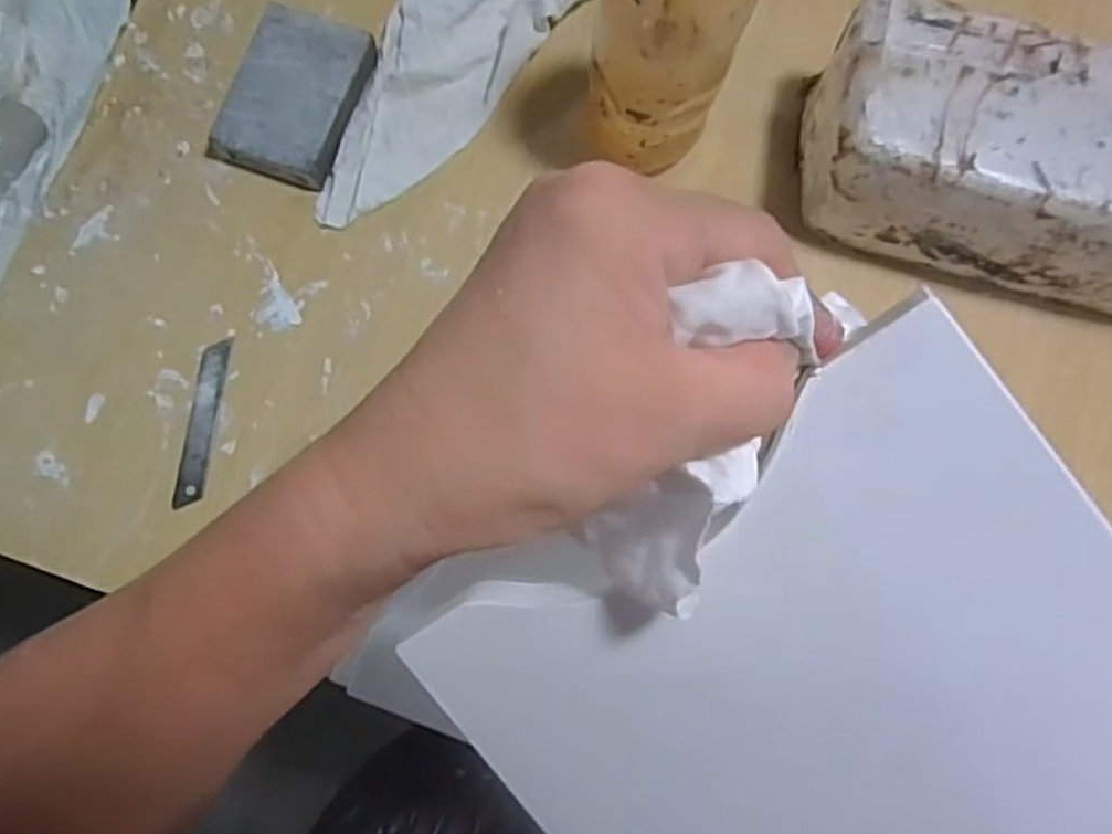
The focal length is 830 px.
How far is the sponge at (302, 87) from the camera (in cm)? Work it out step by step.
Edge pixels: (327, 17), (260, 175)
Physical size ≈ 10.4 cm
Size in the image = √((327 - 260)² + (175 - 17)²) = 172 px
Distance from the camera = focal length · physical size / size in the image = 830 · 10.4 / 172 = 50.2 cm
